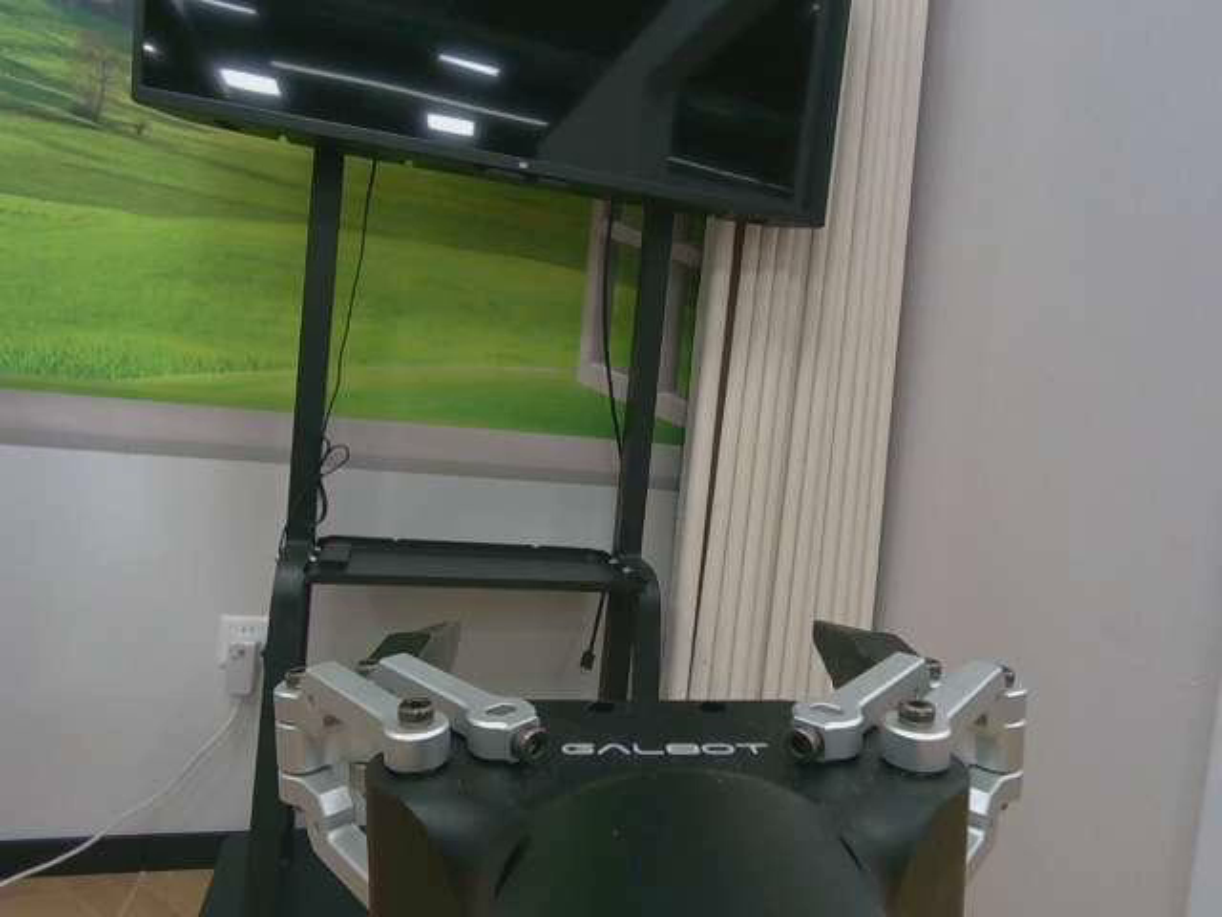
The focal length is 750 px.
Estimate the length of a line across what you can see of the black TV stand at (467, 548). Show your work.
Real size ≈ 55.4 cm
Opposite edges: (285, 530), (648, 566)
Apparent size = √((648 − 285)² + (566 − 530)²) = 365 px
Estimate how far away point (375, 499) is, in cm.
125.6
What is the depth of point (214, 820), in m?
1.244
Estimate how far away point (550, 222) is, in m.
1.272
